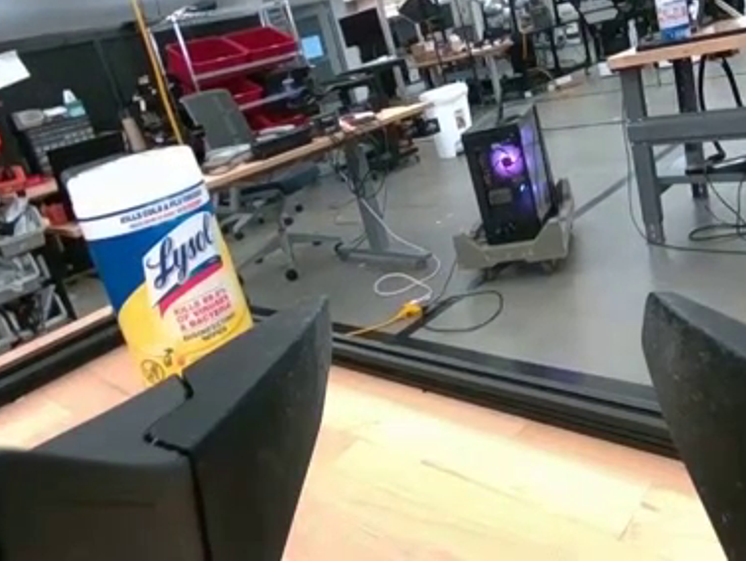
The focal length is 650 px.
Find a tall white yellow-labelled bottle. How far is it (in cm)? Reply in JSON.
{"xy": [137, 196], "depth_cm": 50.5}
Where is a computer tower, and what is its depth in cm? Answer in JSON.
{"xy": [506, 153], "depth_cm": 250.7}
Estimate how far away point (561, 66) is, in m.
4.88
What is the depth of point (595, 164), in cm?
386.8
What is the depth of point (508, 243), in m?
2.62
